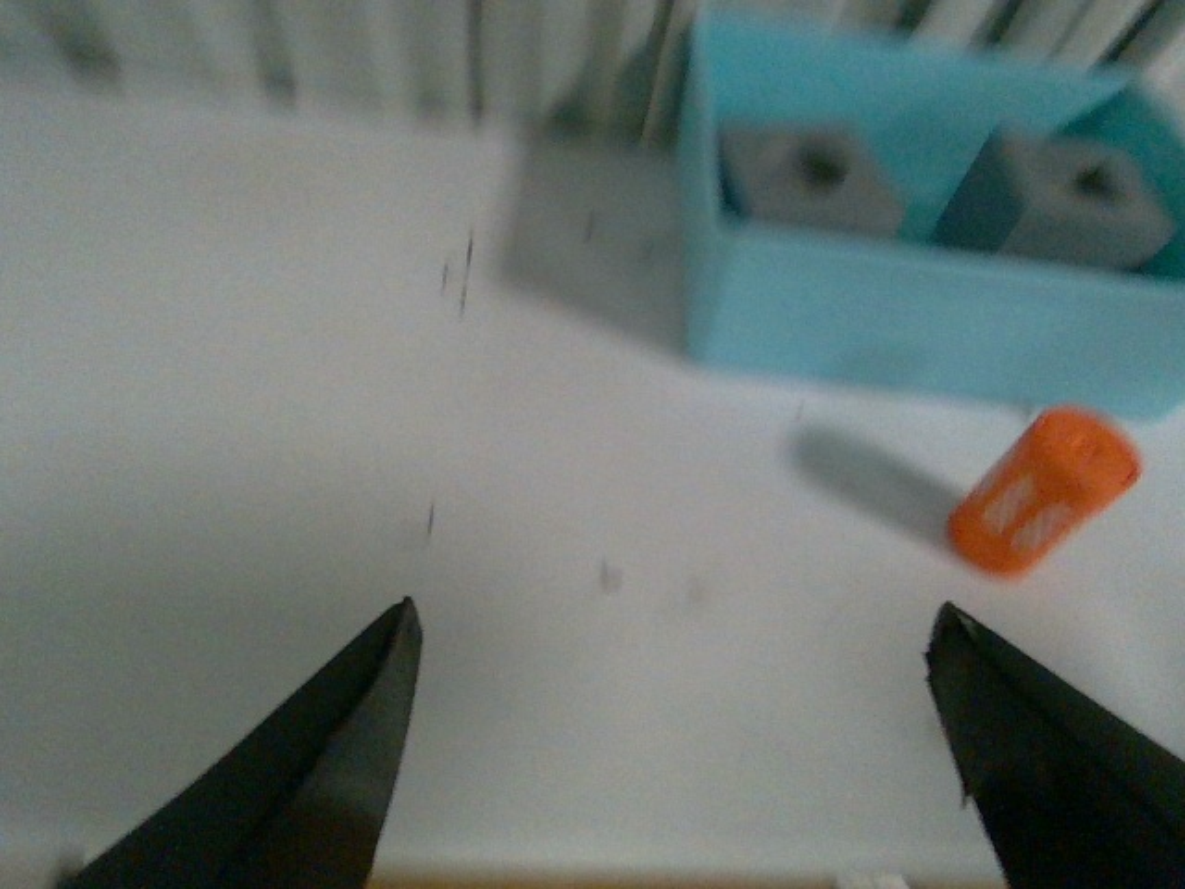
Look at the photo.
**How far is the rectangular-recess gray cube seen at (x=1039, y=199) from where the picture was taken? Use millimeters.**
The camera is 418 mm from the rectangular-recess gray cube seen at (x=1039, y=199).

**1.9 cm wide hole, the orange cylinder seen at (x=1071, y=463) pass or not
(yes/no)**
No

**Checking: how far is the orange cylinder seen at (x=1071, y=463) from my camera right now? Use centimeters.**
I'd estimate 30.6 cm.

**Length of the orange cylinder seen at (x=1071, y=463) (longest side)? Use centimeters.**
It's about 8.6 cm long.

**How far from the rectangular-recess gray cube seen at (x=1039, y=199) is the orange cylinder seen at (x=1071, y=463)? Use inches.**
Around 7.7 in.

